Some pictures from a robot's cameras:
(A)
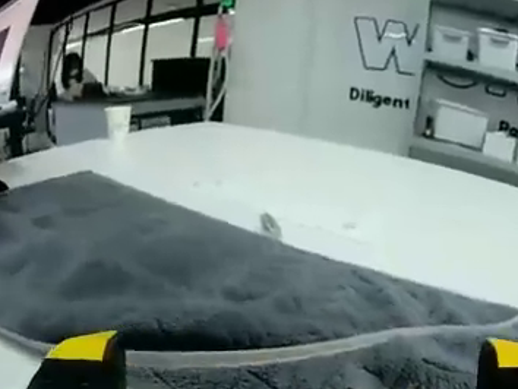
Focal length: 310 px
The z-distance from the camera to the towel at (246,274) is 0.8 feet.
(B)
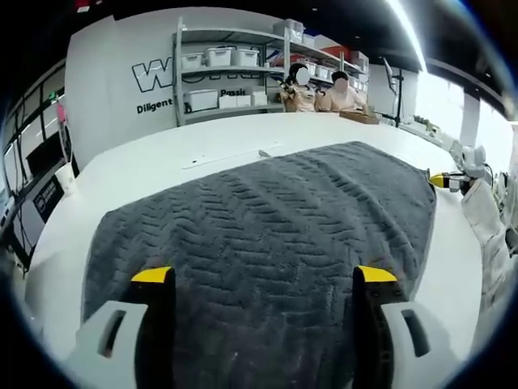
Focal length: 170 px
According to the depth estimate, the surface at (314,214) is 0.7 feet from the camera.
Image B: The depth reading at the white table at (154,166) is 1.2 feet.
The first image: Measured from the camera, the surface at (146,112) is 7.7 feet away.
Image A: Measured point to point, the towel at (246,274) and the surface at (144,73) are 15.5 feet apart.
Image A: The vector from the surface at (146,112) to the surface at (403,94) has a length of 6.8 feet.
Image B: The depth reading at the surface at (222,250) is 0.5 feet.
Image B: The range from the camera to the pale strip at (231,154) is 1.3 feet.
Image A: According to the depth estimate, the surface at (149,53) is 13.3 feet from the camera.
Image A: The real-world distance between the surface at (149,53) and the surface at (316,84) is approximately 9.4 feet.
